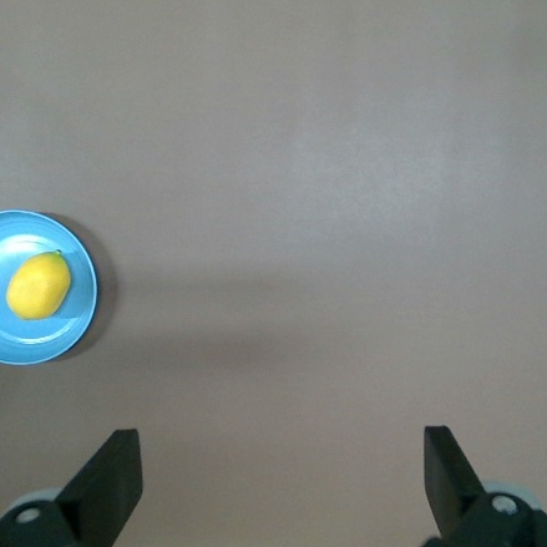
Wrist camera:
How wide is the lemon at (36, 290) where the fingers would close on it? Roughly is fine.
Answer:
Looks like 8 centimeters.
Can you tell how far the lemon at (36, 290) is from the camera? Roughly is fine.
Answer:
The depth is 58 centimeters.
